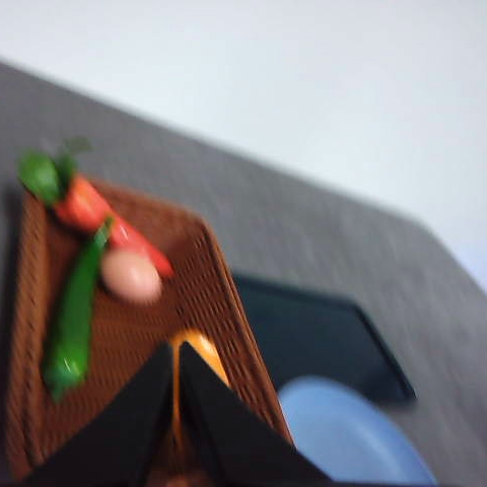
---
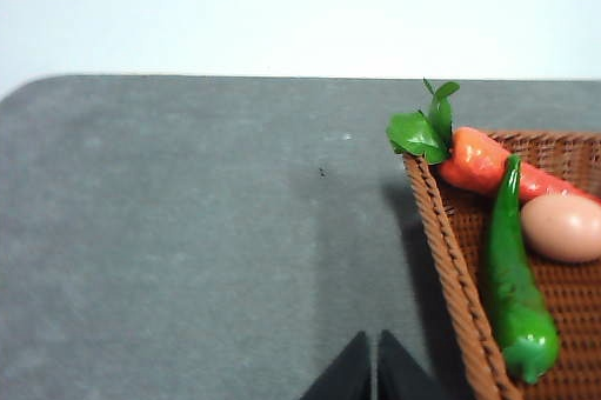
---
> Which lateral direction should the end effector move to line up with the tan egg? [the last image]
Right.
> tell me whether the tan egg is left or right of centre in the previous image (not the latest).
Left.
